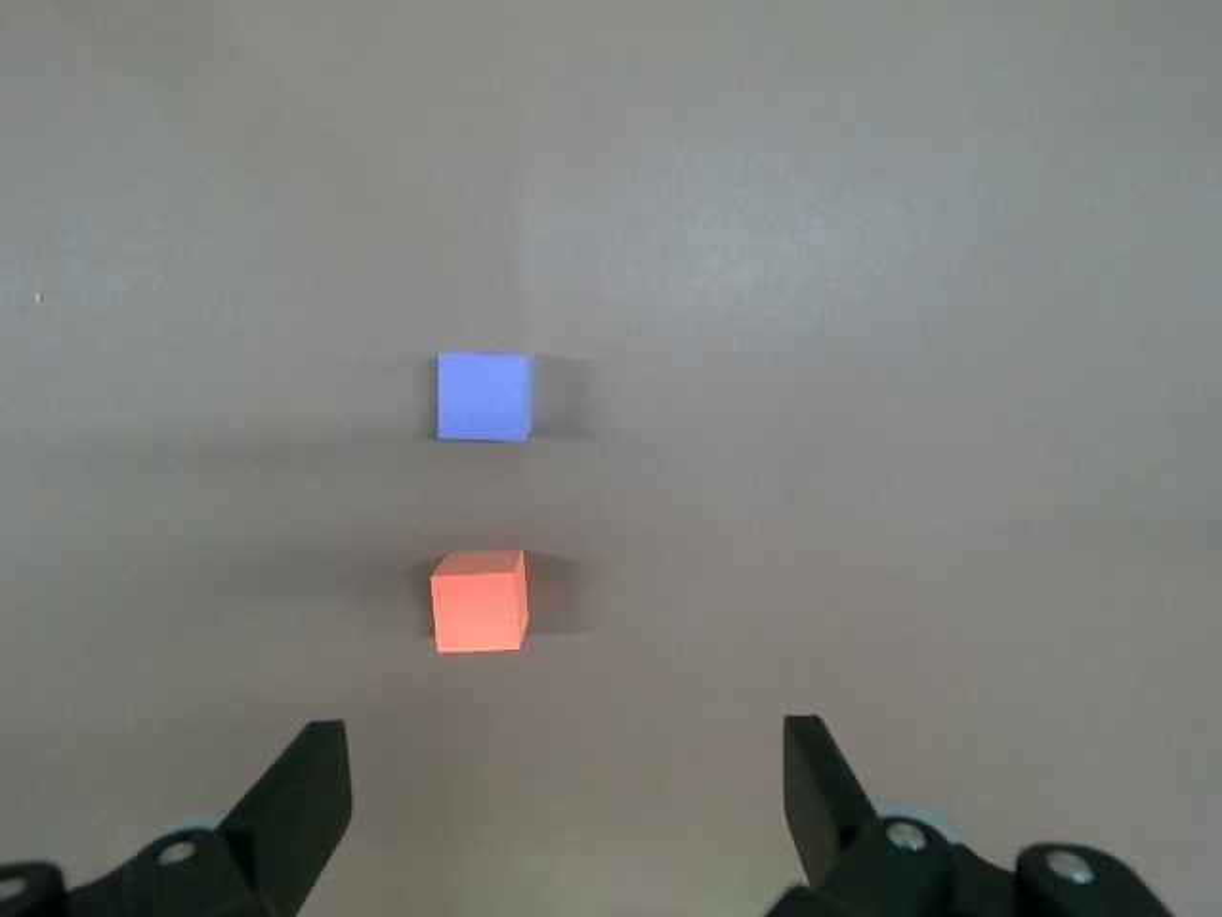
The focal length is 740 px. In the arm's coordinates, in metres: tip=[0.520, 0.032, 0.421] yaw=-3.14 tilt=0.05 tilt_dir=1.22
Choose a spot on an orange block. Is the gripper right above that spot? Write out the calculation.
Orange block: pixel (482, 612)
Going straight down, the gripper lands at: (606, 449)
Error right in the picture ≈ -0.091 m
Error up in the picture ≈ -0.111 m
Picture right, in the arm's axes = (cos(yaw), sin(yaw)) = (cos(-3.14), sin(-3.14)) = (-1.000, -0.002)
Picture up, in the arm's axes = (-sin(yaw), cos(yaw)) = (0.002, -1.000)
Move = error right × picture right + error up × picture up = -0.091 × (-1.000, -0.002) + (-0.111) × (0.002, -1.000) = (0.091, 0.111) m
Target = tip + move = (0.520, 0.032) + (0.091, 0.111) = (0.611, 0.143) m
Length of the move = √(0.091² + 0.111²) = 0.144 m
Lined up (within 0.02 m)? 0.144 ≥ 0.02, so no
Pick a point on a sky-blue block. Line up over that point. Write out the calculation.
Sky-blue block: pixel (482, 386)
Going straight down, the gripper lands at: (606, 449)
Error right in the picture ≈ -0.084 m
Error up in the picture ≈ 0.053 m
Picture right, in the arm's axes = (cos(yaw), sin(yaw)) = (cos(-3.14), sin(-3.14)) = (-1.000, -0.002)
Picture up, in the arm's axes = (-sin(yaw), cos(yaw)) = (0.002, -1.000)
Move = error right × picture right + error up × picture up = -0.084 × (-1.000, -0.002) + 0.053 × (0.002, -1.000) = (0.084, -0.053) m
Target = tip + move = (0.520, 0.032) + (0.084, -0.053) = (0.604, -0.021) m
Length of the move = √(0.084² + (-0.053)²) = 0.099 m
Lined up already (within 0.02 m)? 0.099 ≥ 0.02, so no
